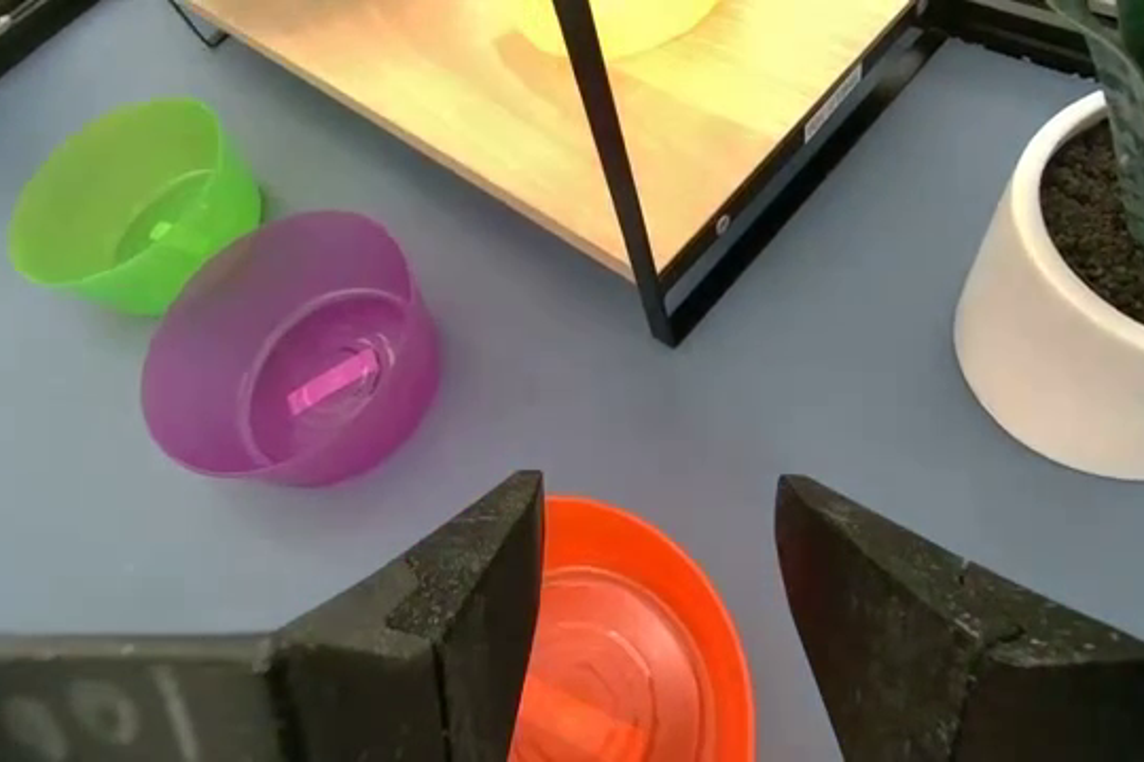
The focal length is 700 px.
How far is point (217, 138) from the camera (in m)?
0.355
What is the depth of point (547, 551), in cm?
22.4
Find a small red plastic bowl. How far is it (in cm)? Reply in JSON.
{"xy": [636, 697], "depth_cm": 20.9}
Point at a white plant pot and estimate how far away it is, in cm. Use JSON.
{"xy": [1138, 405], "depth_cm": 18.0}
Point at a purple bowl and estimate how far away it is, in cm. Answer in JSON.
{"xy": [291, 367], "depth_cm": 30.9}
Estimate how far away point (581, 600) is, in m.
0.223
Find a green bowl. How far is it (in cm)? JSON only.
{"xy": [140, 197], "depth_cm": 37.8}
